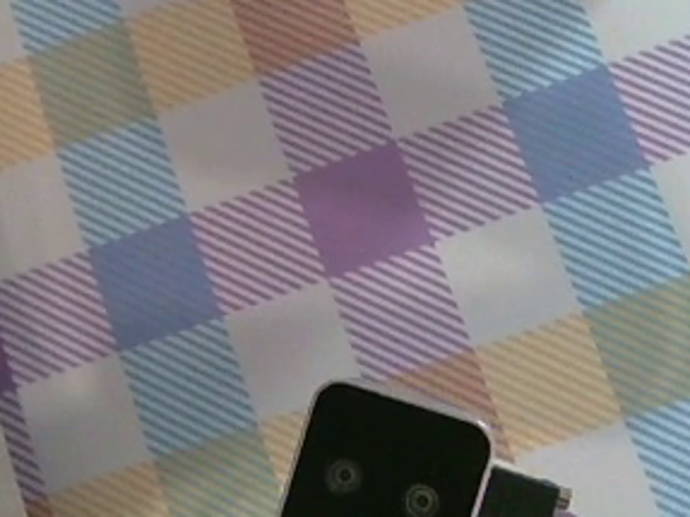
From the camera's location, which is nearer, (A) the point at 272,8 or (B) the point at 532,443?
(B) the point at 532,443

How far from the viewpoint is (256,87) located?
2.531 feet

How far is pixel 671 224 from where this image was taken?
2.442 feet

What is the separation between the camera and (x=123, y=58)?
2.554 feet

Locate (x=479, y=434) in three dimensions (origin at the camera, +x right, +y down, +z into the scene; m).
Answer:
(0.029, 0.038, 0.207)

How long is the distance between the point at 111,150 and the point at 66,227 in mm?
73

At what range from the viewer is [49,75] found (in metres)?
0.778

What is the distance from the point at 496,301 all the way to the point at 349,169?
15.5cm

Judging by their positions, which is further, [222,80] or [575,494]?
[222,80]

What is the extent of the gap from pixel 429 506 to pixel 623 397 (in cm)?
55.7

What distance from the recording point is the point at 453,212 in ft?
2.463

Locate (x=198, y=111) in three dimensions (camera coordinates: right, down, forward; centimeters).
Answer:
(-12.0, -11.9, 76.9)

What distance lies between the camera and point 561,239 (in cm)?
74.5

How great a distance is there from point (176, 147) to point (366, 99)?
0.518ft

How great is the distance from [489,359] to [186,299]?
241 millimetres

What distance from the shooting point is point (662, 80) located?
2.502 ft

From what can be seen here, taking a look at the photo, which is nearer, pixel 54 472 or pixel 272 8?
pixel 54 472

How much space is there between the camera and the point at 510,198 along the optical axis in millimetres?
751

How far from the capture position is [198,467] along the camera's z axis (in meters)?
0.720

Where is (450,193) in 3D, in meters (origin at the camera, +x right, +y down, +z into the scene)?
(0.082, -0.050, 0.753)

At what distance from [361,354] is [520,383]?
4.83 inches
